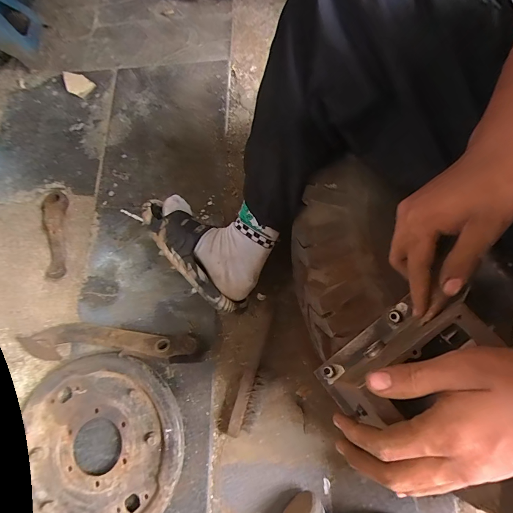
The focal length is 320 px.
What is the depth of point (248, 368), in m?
0.569
